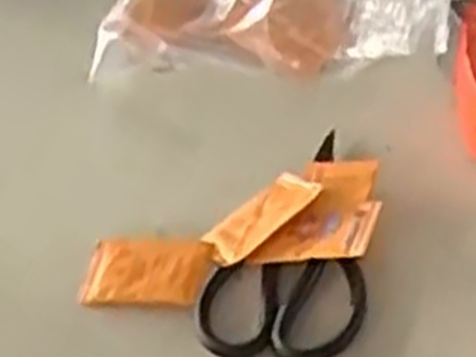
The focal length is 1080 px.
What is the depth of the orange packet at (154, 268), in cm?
70.2
